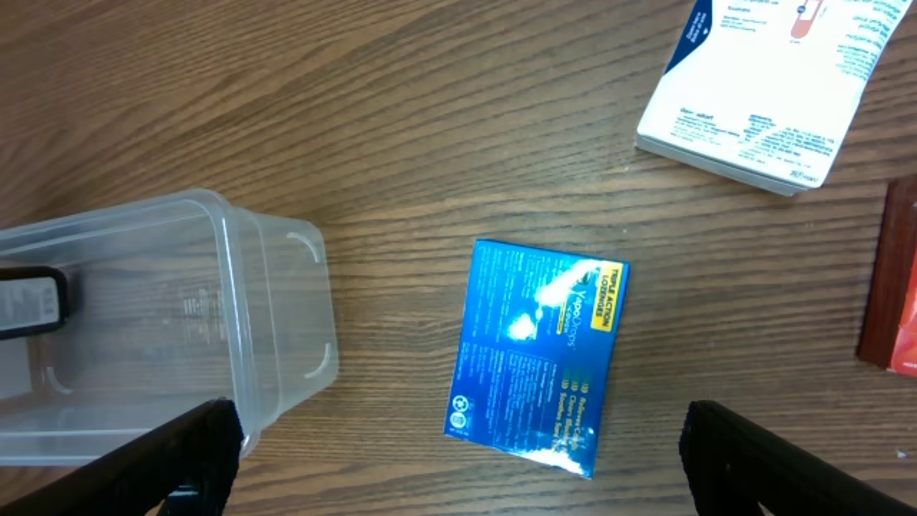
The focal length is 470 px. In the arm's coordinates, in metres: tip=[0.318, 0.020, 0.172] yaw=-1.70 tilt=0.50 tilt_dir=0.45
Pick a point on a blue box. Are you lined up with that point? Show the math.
Blue box: at (546, 294)
Where the gripper would land: (539, 318)
Offset right in the picture ≈ 0.003 m
Offset up in the picture ≈ 0.013 m
Picture right, in the arm's axes = (cos(yaw), sin(yaw)) = (cos(-1.70), sin(-1.70)) = (-0.129, -0.992)
Picture up, in the arm's axes = (-sin(yaw), cos(yaw)) = (0.992, -0.129)
Move = offset right × picture right + offset up × picture up = 0.003 × (-0.129, -0.992) + 0.013 × (0.992, -0.129) = (0.013, -0.005) m
Target = tip + move = (0.318, 0.020) + (0.013, -0.005) = (0.331, 0.015) m
Length of the move = √(0.013² + (-0.005)²) = 0.014 m
Lined up (within 0.02 m)? 0.014 < 0.02, so yes
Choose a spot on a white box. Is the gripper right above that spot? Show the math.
White box: at (762, 83)
Where the gripper would land: (539, 318)
Offset right in the picture ≈ 0.097 m
Offset up in the picture ≈ 0.109 m
Picture right, in the arm's axes = (cos(yaw), sin(yaw)) = (cos(-1.70), sin(-1.70)) = (-0.129, -0.992)
Picture up, in the arm's axes = (-sin(yaw), cos(yaw)) = (0.992, -0.129)
Move = offset right × picture right + offset up × picture up = 0.097 × (-0.129, -0.992) + 0.109 × (0.992, -0.129) = (0.096, -0.110) m
Target = tip + move = (0.318, 0.020) + (0.096, -0.110) = (0.414, -0.090) m
Length of the move = √(0.096² + (-0.110)²) = 0.146 m
Lined up (within 0.02 m)? 0.146 ≥ 0.02, so no
